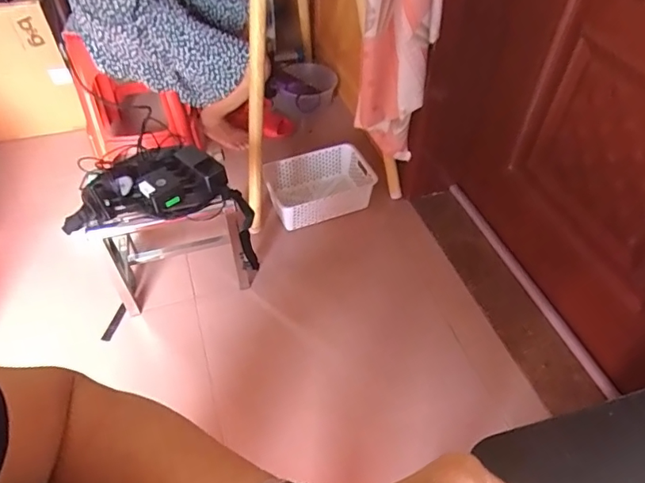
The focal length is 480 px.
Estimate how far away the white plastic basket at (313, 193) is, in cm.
149.4
